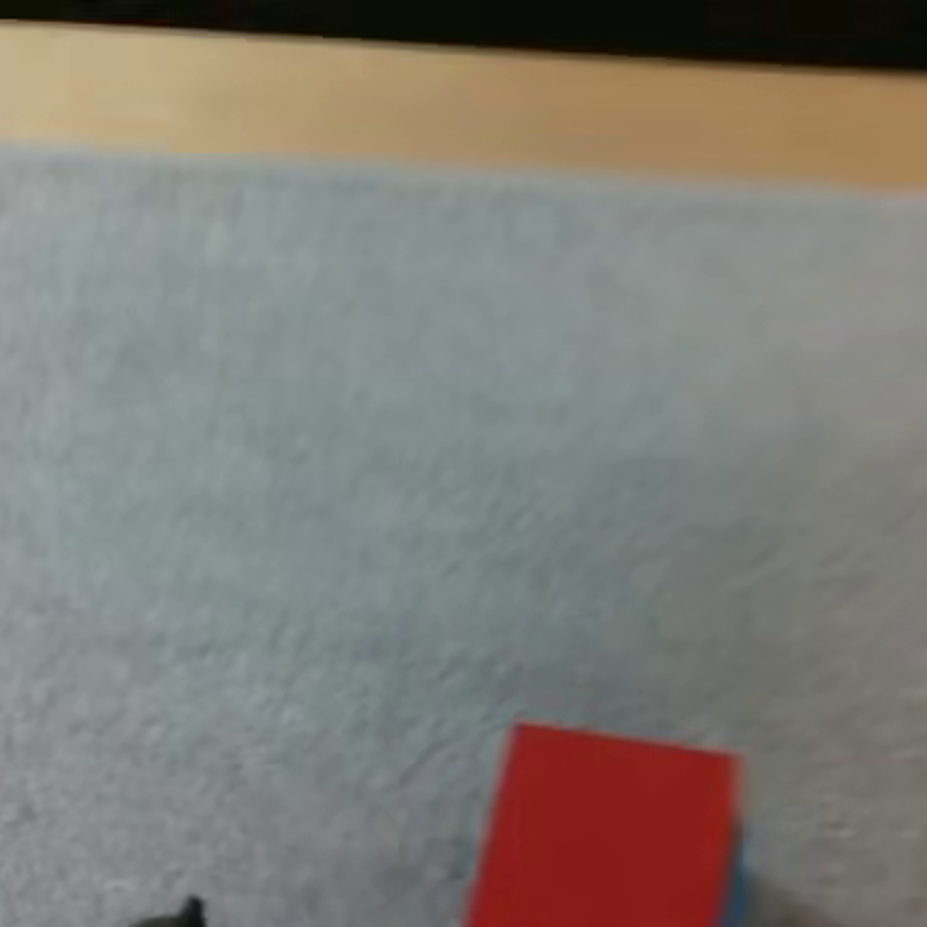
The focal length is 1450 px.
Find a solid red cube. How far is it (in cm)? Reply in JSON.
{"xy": [612, 830], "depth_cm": 23.8}
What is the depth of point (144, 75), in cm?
43.5
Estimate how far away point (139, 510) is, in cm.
36.9
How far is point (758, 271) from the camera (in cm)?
37.2
